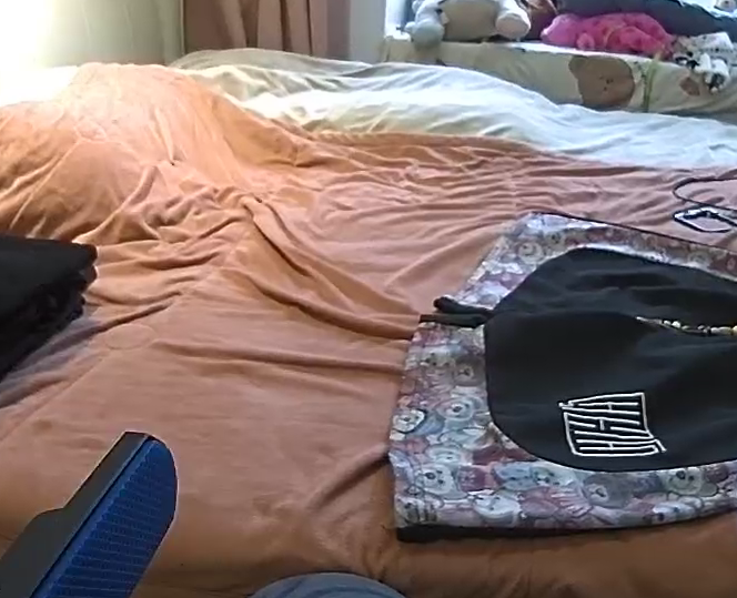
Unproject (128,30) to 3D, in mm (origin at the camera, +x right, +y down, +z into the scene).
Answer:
(-646, -681, 1603)

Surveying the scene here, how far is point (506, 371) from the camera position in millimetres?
559

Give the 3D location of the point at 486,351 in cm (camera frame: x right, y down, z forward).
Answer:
(10.2, 4.6, 58.3)

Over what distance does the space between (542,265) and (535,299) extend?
0.346ft

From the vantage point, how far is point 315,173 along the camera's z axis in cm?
114.7

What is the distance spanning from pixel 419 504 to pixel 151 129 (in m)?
0.87

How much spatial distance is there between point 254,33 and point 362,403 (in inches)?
62.65

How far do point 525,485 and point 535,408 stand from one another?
0.338ft

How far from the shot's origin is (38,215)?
0.80 metres

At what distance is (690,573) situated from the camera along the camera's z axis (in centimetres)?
36.5

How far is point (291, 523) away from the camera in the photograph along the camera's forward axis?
39.8 centimetres

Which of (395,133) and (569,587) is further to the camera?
(395,133)

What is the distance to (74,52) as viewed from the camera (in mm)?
1370

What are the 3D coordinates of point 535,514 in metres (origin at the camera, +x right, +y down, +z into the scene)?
(0.097, 0.130, 0.384)

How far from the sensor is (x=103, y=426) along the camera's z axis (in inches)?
19.25

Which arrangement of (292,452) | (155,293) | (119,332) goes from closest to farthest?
1. (292,452)
2. (119,332)
3. (155,293)

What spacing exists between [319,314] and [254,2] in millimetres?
1438

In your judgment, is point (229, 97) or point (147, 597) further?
point (229, 97)

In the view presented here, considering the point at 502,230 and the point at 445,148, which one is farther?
the point at 445,148

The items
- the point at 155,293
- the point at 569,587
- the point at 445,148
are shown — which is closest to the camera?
the point at 569,587

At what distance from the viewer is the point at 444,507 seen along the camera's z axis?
0.39m

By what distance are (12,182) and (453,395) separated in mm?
637

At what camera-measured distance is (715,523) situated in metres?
0.38
